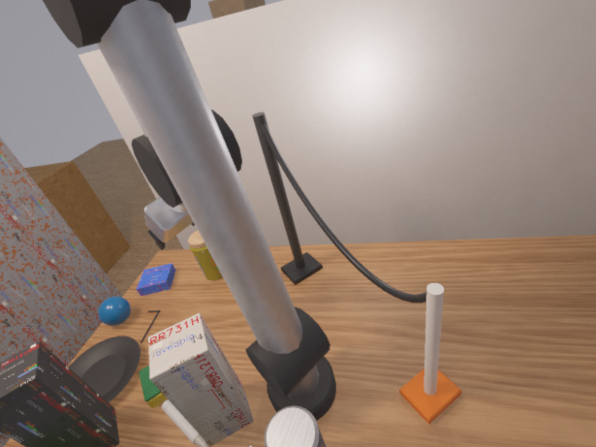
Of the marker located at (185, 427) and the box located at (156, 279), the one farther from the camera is the box.
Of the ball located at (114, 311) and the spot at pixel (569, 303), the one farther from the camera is the ball located at (114, 311).
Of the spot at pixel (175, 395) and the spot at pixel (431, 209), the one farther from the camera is the spot at pixel (431, 209).
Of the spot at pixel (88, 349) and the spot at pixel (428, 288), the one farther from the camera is the spot at pixel (88, 349).
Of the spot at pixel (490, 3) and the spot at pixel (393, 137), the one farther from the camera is the spot at pixel (393, 137).
